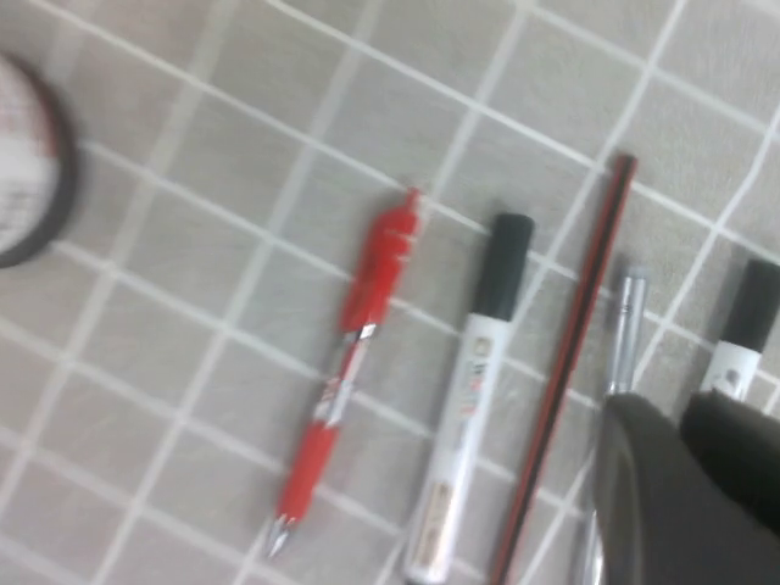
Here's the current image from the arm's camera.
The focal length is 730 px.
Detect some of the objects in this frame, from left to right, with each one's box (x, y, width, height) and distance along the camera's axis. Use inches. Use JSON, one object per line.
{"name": "round black white object", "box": [0, 55, 78, 213], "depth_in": 10.3}
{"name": "red pen", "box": [266, 189, 153, 368], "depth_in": 10.7}
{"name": "white marker", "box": [405, 213, 129, 372], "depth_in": 10.6}
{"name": "silver metal pen", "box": [580, 266, 67, 319], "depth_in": 10.8}
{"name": "white marker", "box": [700, 260, 80, 141], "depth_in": 10.3}

